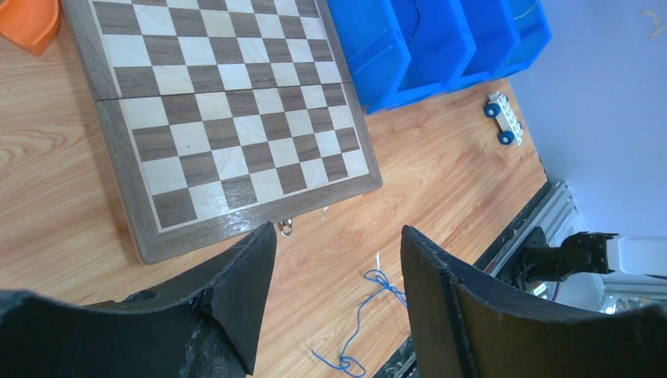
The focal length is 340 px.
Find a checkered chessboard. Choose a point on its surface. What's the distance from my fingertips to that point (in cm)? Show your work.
Where the fingertips would meet: at (336, 232), depth ≈ 14.9 cm
Checkered chessboard: at (188, 46), depth ≈ 33.2 cm
Ahead = object depth − fingertip depth = 33.2 − 14.9 = 18.3 cm
Right of the fingertips ≈ -14.7 cm
Down from the fingertips ≈ -16.0 cm
Total distance = √(ahead² + right² + down²) = √(18.3² + (-14.7)² + (-16.0)²) = 28.4 cm
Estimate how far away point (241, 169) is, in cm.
34.3
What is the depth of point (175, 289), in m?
0.08
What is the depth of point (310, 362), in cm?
37.6
